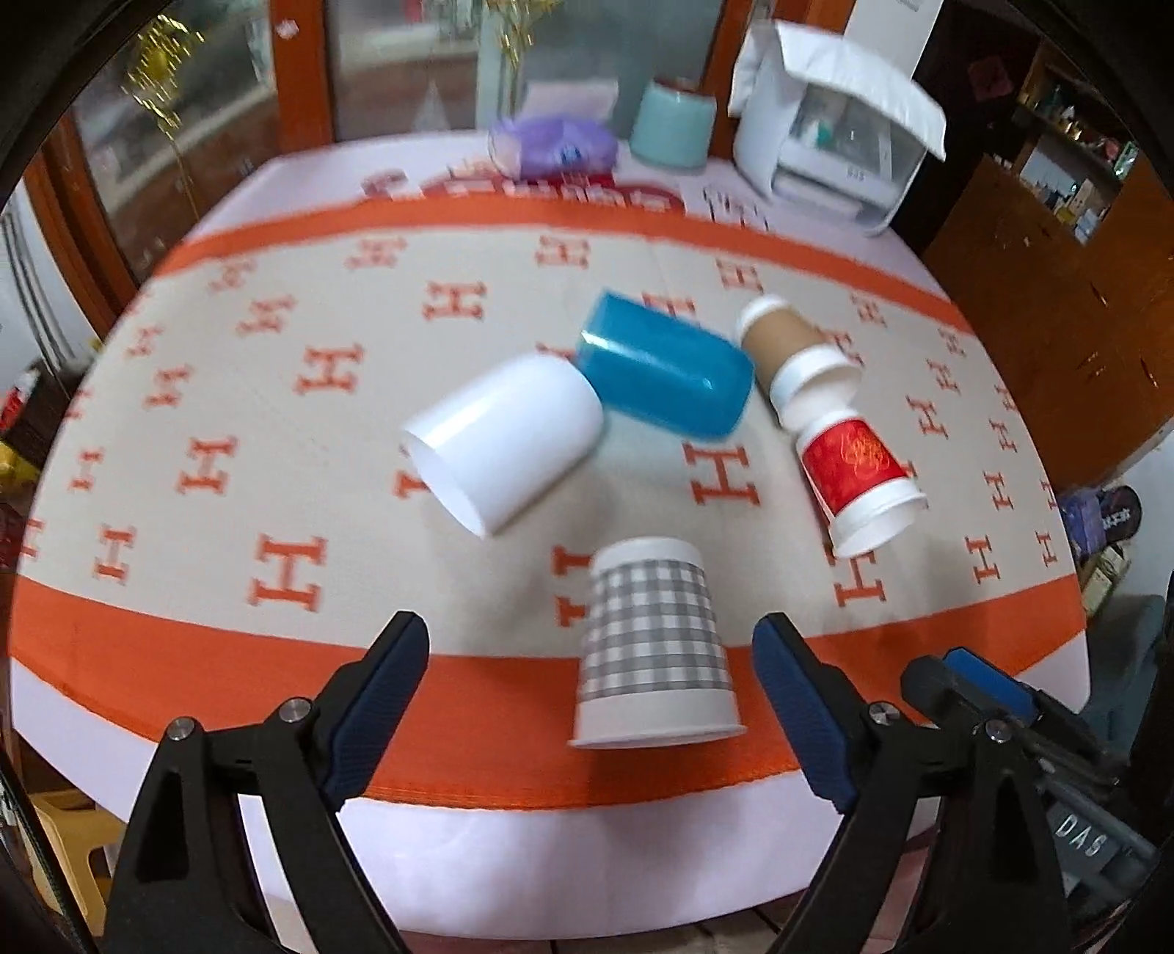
The width across the white cup at x=486, y=448 works out to 0.07 m.
Between the grey checked paper cup at x=654, y=677 and the white cup at x=486, y=448, the lens is nearest to the grey checked paper cup.
The maximum extent of the white cup at x=486, y=448 is roughly 0.10 m.
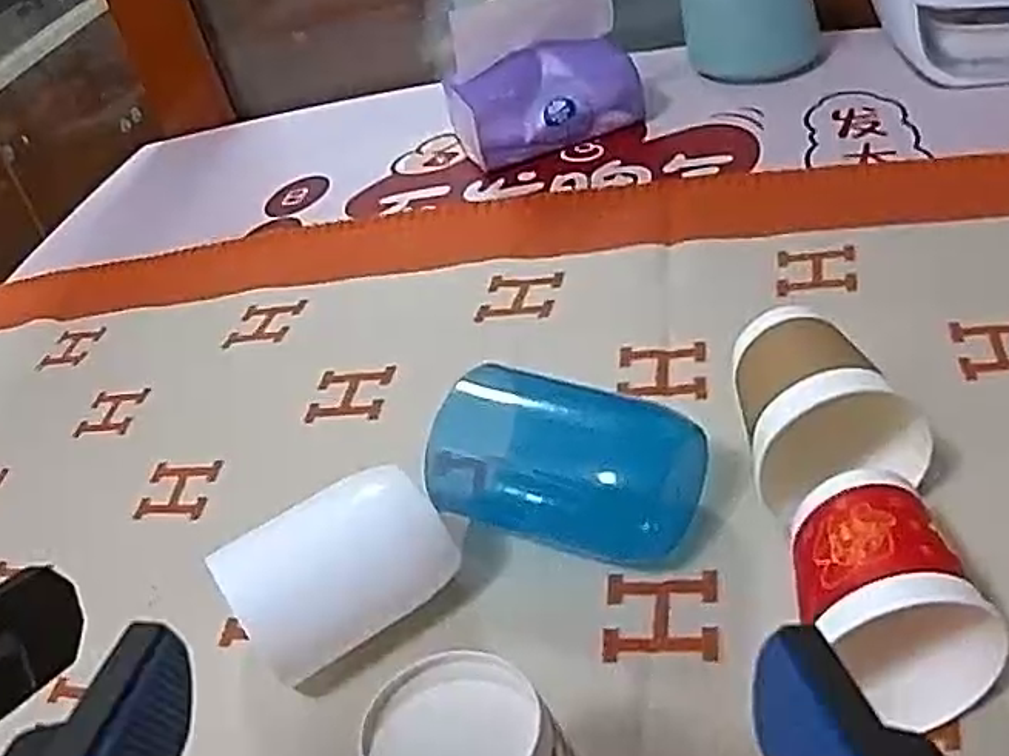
The width across the blue tumbler at x=575, y=468 works out to 0.06 m.
The maximum extent of the blue tumbler at x=575, y=468 is roughly 0.11 m.
